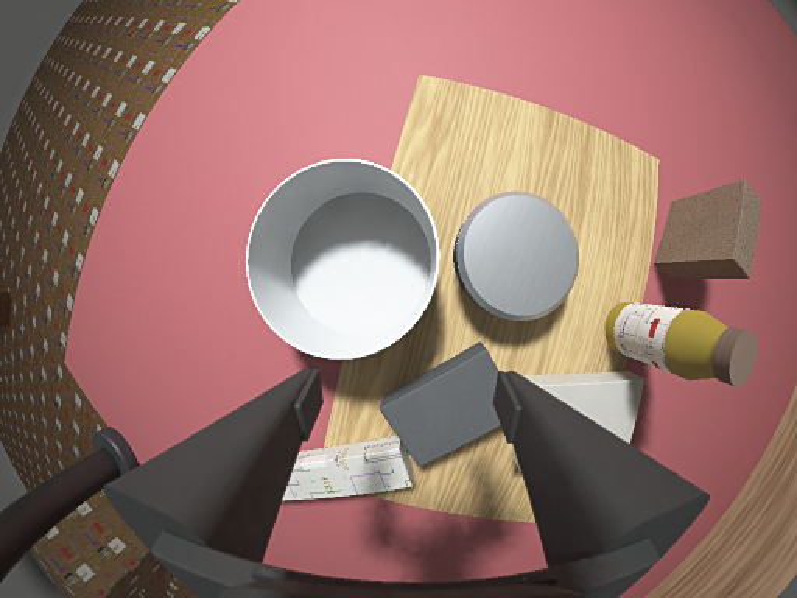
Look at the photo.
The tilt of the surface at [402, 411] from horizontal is 0°.
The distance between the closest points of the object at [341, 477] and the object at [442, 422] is 0.6 cm.
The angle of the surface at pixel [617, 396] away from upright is 90°.
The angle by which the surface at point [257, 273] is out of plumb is 1°.
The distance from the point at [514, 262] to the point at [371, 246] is 10.2 cm.
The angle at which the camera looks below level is 84°.
